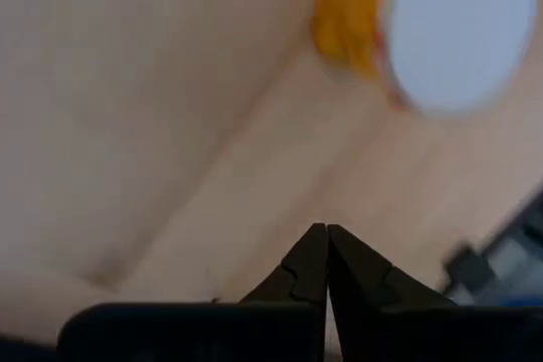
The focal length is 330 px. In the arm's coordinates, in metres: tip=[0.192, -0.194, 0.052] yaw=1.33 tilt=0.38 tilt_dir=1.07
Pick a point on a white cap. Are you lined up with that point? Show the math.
White cap: pixel (457, 39)
Where the gripper would land: (268, 163)
Error right in the picture ~ 0.041 m
Error up in the picture ~ 0.062 m
Picture right, in the arm's axes = (cos(yaw), sin(yaw)) = (cos(1.33), sin(1.33)) = (0.238, 0.971)
Picture up, in the arm's axes = (-sin(yaw), cos(yaw)) = (-0.971, 0.238)
Move = error right * picture right + error up * picture up = 0.041 * (0.238, 0.971) + 0.062 * (-0.971, 0.238) = (-0.050, 0.055) m
New position = tip + move = (0.192, -0.194) + (-0.050, 0.055) = (0.142, -0.139) m
Distance to move = sqrt((-0.050)**2 + 0.055**2) = 0.074 m
Lined up (within 0.02 m)? 0.074 >= 0.02, so no
